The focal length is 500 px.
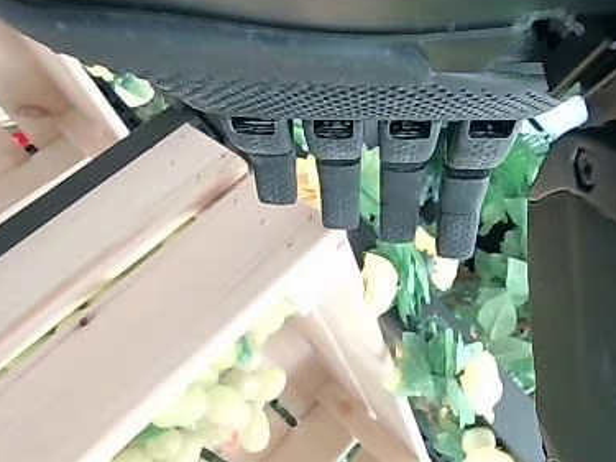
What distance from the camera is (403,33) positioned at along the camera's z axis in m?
0.058

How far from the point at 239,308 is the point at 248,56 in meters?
0.162

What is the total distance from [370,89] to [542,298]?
0.146ft

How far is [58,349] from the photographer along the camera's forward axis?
0.224m

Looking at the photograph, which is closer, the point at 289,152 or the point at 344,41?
the point at 344,41

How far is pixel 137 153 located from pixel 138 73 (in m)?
0.239

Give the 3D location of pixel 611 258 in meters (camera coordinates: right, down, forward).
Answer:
(0.040, 0.004, 0.062)

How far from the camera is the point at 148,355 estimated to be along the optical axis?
0.693 ft

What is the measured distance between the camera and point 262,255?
22.7cm

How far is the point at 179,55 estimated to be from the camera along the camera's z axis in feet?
0.210

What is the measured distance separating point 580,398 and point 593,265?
2.3 centimetres

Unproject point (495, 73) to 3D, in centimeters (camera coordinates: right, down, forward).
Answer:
(2.8, -2.3, 7.4)

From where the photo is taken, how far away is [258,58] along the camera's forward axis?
63 mm

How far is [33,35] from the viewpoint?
0.065 metres

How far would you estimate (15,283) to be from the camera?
0.835 feet

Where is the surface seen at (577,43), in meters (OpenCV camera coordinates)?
(0.033, -0.023, 0.061)

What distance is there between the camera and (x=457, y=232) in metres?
0.165

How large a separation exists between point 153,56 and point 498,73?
0.048 meters

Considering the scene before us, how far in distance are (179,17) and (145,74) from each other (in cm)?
1.1
